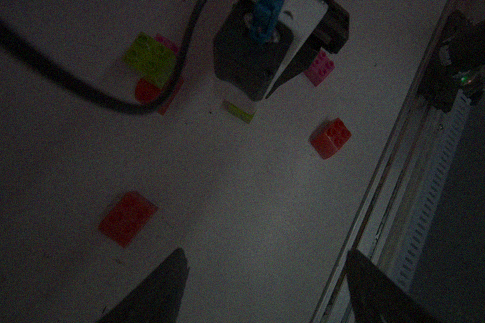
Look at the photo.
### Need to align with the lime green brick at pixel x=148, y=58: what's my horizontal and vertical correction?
Left by 4.1 inches, up by 3.4 inches

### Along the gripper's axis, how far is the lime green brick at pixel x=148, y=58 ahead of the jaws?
4.8 inches

